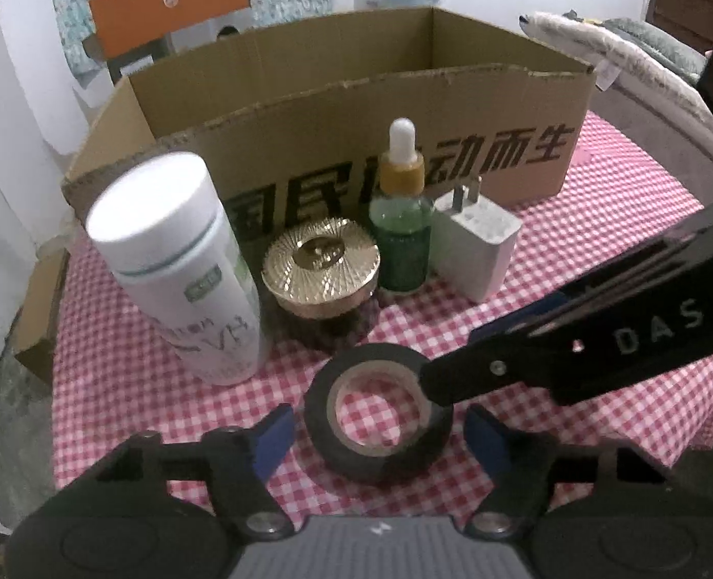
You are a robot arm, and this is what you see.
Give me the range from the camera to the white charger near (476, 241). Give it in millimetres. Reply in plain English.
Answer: In this image, the depth of the white charger near (476, 241) is roughly 182 millimetres.
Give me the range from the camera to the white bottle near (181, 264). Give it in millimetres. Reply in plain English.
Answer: In this image, the depth of the white bottle near (181, 264) is roughly 125 millimetres.
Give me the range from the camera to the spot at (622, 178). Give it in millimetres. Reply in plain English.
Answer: In this image, the depth of the spot at (622, 178) is roughly 293 millimetres.
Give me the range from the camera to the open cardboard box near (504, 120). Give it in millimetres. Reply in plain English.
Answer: In this image, the depth of the open cardboard box near (504, 120) is roughly 196 millimetres.
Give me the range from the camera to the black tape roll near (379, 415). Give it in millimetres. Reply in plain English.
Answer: In this image, the depth of the black tape roll near (379, 415) is roughly 172 millimetres.
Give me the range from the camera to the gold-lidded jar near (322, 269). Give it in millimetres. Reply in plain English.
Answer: In this image, the depth of the gold-lidded jar near (322, 269) is roughly 176 millimetres.
